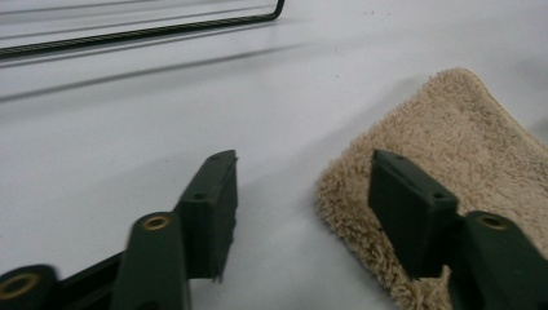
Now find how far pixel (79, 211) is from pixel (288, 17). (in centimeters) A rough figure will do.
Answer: 16cm
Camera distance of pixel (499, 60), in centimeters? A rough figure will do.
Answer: 22cm
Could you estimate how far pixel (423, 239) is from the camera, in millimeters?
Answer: 69mm
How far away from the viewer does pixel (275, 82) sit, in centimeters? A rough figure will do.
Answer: 16cm
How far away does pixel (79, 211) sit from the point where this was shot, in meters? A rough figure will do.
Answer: 0.11m
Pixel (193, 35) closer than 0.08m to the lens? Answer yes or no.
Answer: No
